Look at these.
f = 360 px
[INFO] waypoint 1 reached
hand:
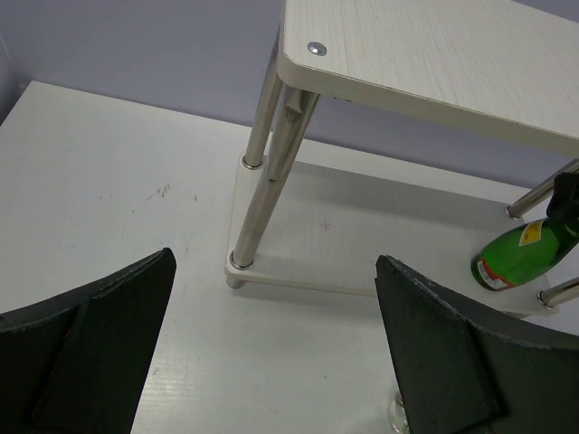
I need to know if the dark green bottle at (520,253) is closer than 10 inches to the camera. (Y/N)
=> N
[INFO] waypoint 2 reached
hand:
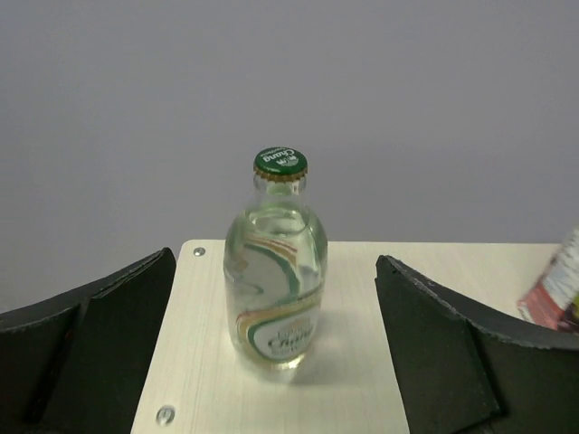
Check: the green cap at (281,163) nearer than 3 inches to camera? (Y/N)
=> N
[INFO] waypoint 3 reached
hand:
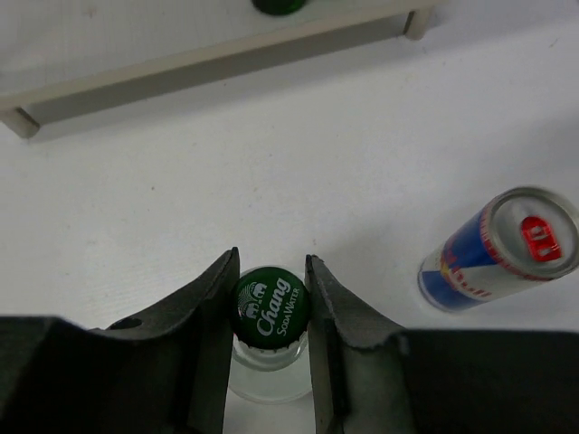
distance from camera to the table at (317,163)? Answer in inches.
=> 14.1 inches
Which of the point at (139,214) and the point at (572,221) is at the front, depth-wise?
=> The point at (572,221)
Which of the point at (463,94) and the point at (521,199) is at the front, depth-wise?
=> The point at (521,199)
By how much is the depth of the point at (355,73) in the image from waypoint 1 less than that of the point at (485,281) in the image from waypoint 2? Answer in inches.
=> 6.1 inches
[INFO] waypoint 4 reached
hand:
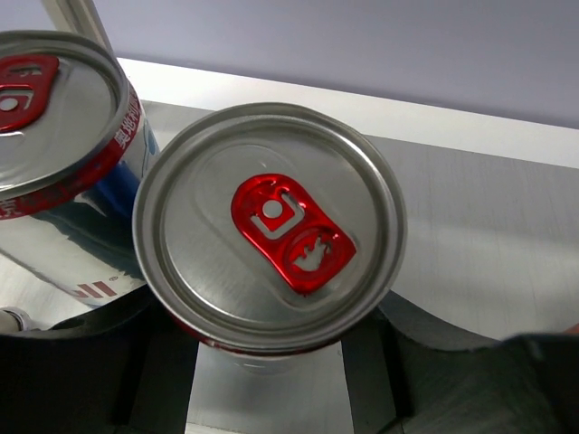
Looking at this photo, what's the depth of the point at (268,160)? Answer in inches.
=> 3.7 inches
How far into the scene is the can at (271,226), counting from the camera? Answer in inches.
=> 3.4 inches
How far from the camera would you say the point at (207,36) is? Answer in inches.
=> 13.6 inches
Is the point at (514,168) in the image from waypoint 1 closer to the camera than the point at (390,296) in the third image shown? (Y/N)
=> N
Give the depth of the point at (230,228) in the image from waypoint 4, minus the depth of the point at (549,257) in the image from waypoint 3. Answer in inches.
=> -3.6 inches
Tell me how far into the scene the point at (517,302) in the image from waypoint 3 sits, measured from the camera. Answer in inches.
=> 11.7 inches
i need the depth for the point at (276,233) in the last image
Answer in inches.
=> 3.4 inches
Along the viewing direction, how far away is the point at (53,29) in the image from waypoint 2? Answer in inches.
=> 14.1 inches
